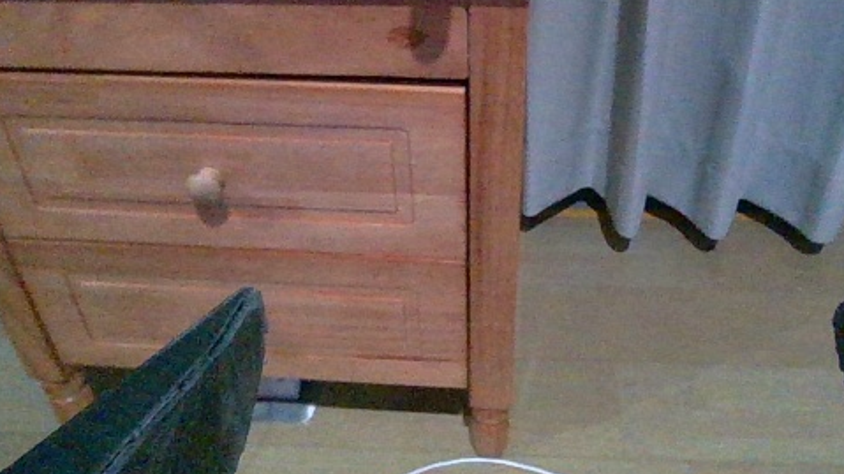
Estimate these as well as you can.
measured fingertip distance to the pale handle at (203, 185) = 447 mm.
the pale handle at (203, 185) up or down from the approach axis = Down.
